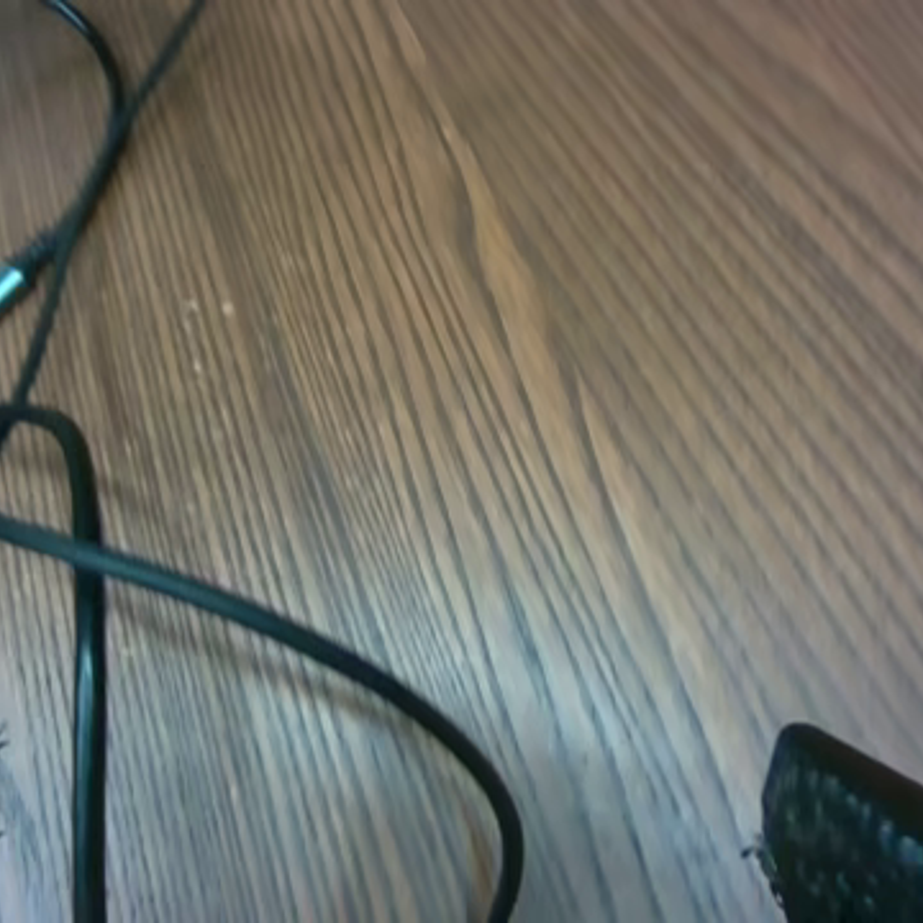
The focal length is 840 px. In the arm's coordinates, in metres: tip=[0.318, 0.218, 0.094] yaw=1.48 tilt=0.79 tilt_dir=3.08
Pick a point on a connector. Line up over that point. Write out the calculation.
Connector: at (6, 285)
Going straight down, the gripper lands at: (390, 765)
Offset right in the picture ≈ -0.112 m
Offset up in the picture ≈ 0.129 m
Picture right, in the arm's axes = (cos(yaw), sin(yaw)) = (cos(1.48), sin(1.48)) = (0.091, 0.996)
Picture up, in the arm's axes = (-sin(yaw), cos(yaw)) = (-0.996, 0.091)
Move = offset right × picture right + offset up × picture up = -0.112 × (0.091, 0.996) + 0.129 × (-0.996, 0.091) = (-0.139, -0.100) m
Goal = tip + move = (0.318, 0.218) + (-0.139, -0.100) = (0.179, 0.118) m
Length of the move = √((-0.139)² + (-0.100)²) = 0.171 m
Lined up before the move (within 0.02 m)? 0.171 ≥ 0.02, so no
